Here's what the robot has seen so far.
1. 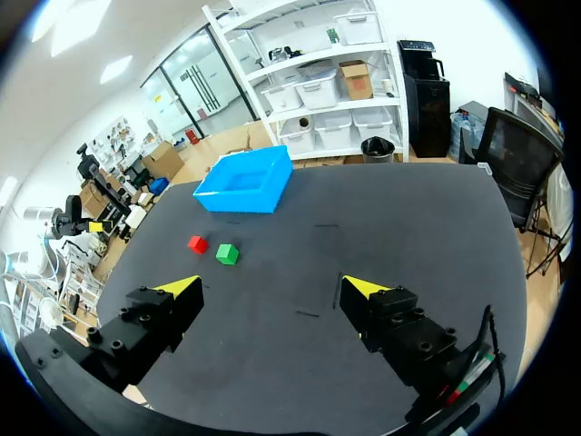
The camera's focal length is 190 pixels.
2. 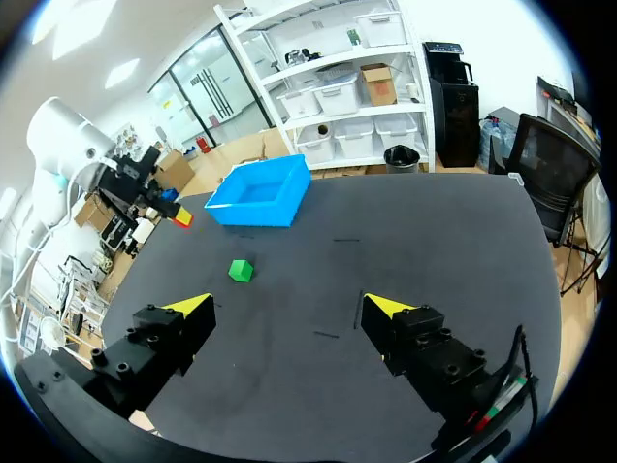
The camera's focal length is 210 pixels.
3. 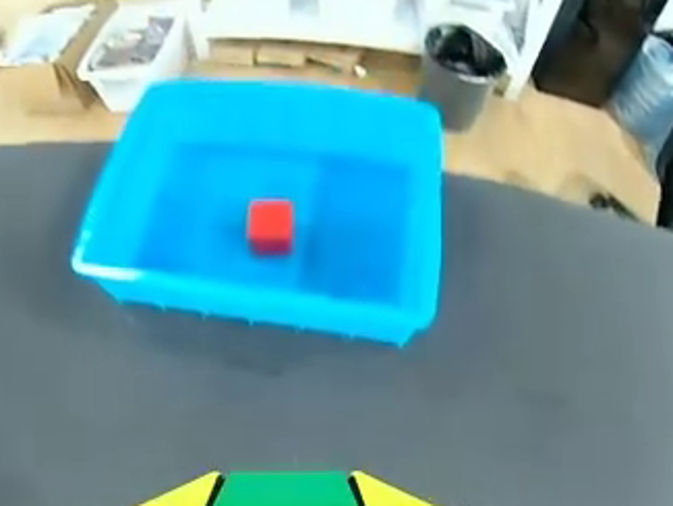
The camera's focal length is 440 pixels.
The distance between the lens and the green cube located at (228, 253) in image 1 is 34.8 centimetres.
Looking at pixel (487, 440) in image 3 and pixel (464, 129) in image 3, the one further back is pixel (464, 129) in image 3.
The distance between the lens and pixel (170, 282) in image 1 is 38.9 centimetres.
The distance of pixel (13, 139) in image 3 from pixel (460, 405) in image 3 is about 171.5 centimetres.
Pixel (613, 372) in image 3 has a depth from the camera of 29.4 centimetres.
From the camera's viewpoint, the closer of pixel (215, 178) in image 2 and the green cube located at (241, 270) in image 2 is the green cube located at (241, 270) in image 2.
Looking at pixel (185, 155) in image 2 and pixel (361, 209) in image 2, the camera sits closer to pixel (361, 209) in image 2.
